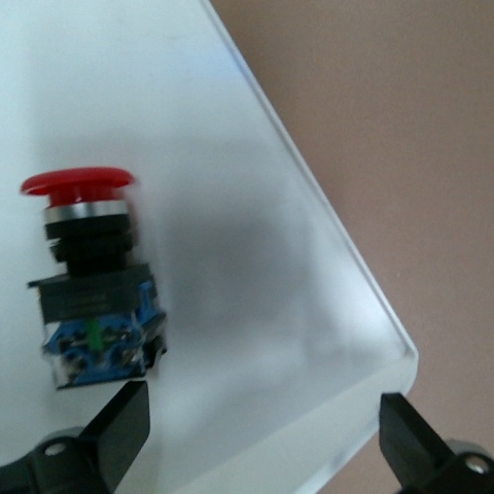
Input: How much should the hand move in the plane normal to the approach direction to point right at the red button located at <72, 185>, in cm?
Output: left by 8.1 cm; up by 8.5 cm
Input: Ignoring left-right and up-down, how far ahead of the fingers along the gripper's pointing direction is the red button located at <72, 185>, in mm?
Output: approx. 9 mm
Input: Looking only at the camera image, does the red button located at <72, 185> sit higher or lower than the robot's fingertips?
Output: higher
